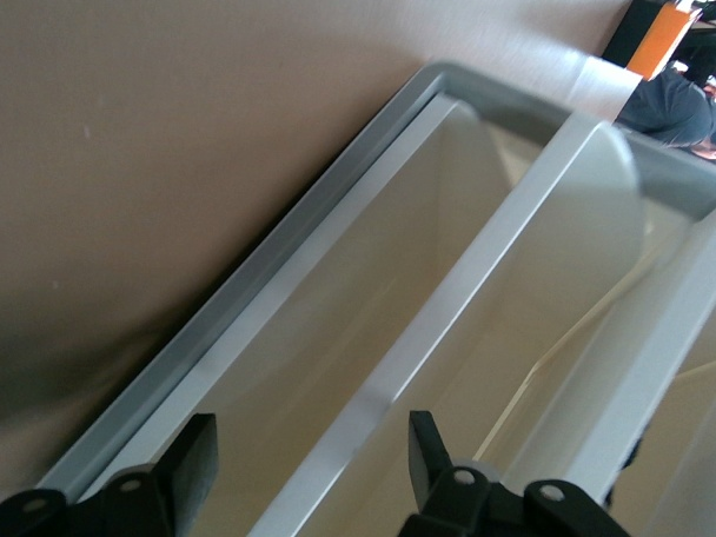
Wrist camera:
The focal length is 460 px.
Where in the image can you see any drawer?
(351, 312)
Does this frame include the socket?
no
